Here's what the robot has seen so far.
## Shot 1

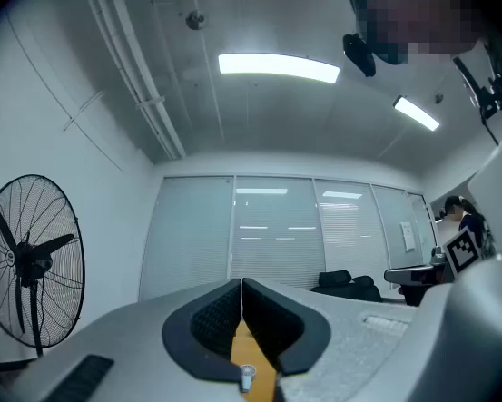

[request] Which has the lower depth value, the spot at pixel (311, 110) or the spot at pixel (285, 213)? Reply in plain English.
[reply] The spot at pixel (285, 213) is nearer the lens.
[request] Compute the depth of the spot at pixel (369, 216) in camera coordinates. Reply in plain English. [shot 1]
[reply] 1.71 m.
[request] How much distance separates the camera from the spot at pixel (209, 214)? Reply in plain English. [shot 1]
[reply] About 1.65 m.
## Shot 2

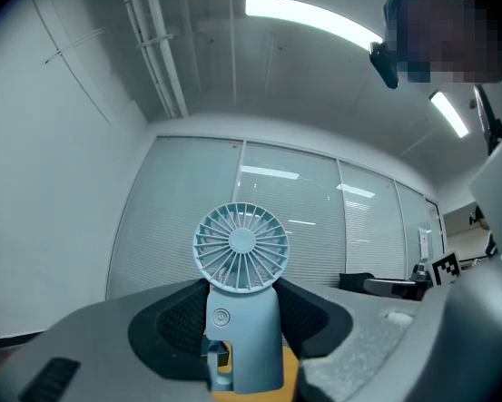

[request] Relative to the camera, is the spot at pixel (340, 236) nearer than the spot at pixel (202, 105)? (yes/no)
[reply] yes
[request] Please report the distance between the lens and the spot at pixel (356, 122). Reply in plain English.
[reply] It's 1.93 m away.
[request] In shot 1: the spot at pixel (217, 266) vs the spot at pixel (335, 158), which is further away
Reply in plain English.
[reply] The spot at pixel (335, 158) is the more distant one.
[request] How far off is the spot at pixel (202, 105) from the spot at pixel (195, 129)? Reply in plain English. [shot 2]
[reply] I'd say 0.53 m.
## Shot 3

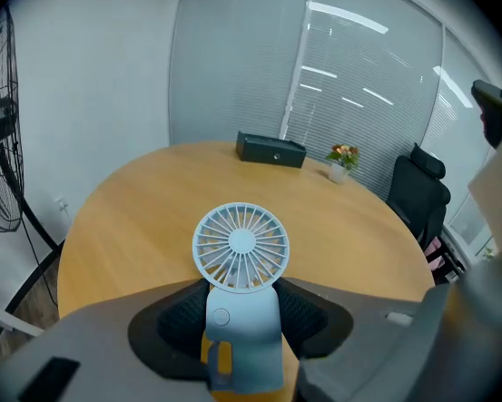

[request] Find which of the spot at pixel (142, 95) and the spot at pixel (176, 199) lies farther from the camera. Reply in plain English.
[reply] Farther: the spot at pixel (142, 95)
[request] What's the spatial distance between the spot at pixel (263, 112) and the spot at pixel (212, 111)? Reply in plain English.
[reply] My estimate is 0.44 m.
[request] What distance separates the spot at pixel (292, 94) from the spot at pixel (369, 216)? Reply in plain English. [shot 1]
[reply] About 2.30 m.
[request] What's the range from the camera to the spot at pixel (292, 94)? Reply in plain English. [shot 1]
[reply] Around 1.97 m.
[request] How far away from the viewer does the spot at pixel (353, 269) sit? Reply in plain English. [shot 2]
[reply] Roughly 1.06 m from the viewpoint.
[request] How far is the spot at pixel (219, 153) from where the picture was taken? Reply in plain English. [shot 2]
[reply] I'd say 1.40 m.
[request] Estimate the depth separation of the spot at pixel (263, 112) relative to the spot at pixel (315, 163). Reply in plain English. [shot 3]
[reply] 0.27 m farther.
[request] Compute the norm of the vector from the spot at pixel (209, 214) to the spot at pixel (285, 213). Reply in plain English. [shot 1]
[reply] Approximately 0.95 m.
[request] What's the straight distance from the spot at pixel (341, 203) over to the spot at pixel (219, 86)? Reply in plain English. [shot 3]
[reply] Best guess: 1.18 m.
